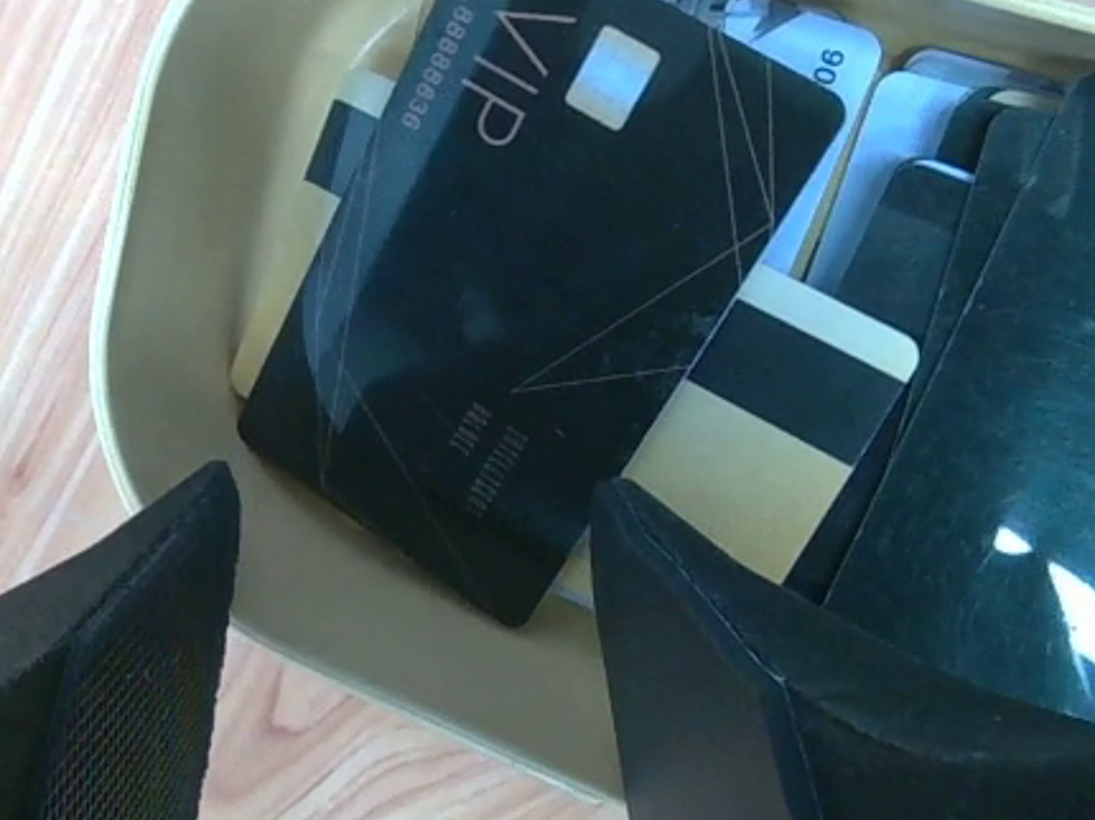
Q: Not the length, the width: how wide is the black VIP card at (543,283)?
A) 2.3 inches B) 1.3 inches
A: A)
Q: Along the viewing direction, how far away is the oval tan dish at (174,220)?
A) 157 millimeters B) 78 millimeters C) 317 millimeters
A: A)
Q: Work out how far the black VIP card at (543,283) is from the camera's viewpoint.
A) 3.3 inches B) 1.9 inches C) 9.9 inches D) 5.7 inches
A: D)
